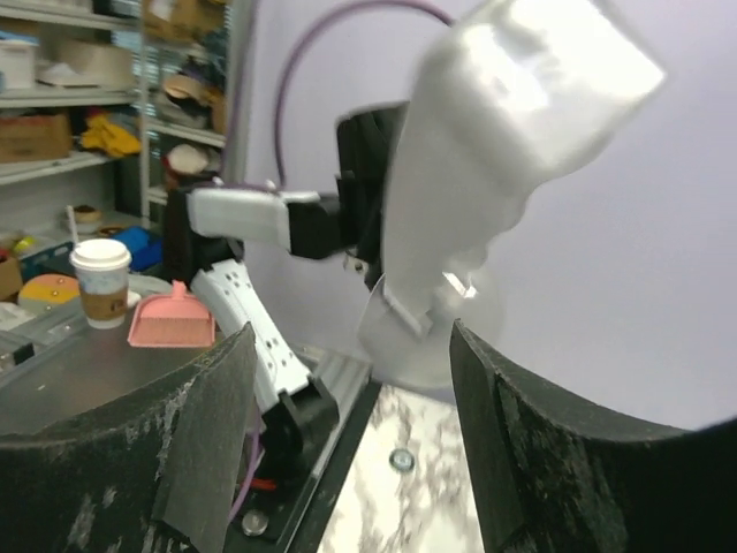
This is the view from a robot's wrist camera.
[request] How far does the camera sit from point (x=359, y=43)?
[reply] 65.7 cm
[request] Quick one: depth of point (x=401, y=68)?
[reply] 65.6 cm
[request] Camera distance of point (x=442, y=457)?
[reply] 70.3 cm
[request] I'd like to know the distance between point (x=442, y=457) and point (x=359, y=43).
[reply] 63.8 cm
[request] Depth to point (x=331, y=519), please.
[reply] 57.8 cm
